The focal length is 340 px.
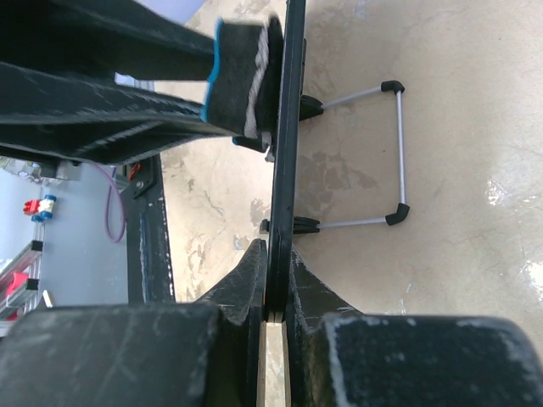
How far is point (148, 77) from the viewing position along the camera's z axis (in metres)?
0.15

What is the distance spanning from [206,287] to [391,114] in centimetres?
32.3

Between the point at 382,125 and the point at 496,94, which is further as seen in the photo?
the point at 382,125

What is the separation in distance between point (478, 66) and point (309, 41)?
0.759 feet

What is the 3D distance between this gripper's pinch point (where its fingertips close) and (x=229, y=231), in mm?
320

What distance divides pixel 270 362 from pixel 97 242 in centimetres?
50.3

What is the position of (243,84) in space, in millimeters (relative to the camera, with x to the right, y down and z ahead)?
(-11, -39, 105)

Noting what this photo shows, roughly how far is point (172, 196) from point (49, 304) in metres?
0.45

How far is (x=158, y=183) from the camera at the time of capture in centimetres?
60.7

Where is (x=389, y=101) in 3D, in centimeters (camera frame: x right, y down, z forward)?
(12.0, -11.7, 36.0)

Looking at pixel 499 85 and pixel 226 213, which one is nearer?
pixel 499 85

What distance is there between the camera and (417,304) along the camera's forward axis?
0.29 metres

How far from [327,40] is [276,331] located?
37.4 cm

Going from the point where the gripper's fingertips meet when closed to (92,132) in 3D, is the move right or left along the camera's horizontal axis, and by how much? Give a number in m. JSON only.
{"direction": "left", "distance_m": 0.073}

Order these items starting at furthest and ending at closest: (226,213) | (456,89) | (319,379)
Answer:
(226,213) → (456,89) → (319,379)

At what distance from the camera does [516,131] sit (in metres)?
0.28

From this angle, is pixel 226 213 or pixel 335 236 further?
pixel 226 213

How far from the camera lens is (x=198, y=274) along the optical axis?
0.48m

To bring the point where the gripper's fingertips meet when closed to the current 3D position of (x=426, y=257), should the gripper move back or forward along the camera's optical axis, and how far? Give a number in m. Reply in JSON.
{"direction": "forward", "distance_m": 0.147}

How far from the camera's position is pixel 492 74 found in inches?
11.85

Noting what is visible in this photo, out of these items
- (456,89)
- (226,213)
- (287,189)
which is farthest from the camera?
(226,213)

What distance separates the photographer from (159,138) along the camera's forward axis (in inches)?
5.77

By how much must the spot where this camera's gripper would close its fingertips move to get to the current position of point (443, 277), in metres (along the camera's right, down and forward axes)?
(0.142, 0.041, 0.134)

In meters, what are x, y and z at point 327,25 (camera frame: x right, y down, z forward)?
(0.067, -0.247, 0.447)

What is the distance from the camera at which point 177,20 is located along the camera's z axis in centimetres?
74.2

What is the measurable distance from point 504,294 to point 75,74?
0.31 m

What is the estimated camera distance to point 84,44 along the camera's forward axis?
0.406 ft
